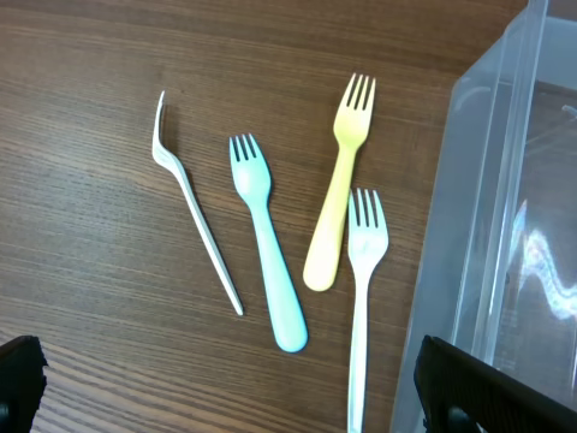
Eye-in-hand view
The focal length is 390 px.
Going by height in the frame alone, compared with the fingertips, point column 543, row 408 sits lower.
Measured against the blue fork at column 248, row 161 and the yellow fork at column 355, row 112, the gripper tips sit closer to the blue fork.
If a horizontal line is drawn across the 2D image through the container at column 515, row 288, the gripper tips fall below it.
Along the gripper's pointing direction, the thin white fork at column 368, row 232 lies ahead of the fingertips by 6.4 inches.
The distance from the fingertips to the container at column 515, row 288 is 10.4 inches.
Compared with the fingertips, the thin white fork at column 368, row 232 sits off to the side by 3.7 inches right.
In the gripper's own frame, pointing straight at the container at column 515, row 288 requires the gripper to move down.
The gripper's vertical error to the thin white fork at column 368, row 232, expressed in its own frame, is 2.1 inches down.
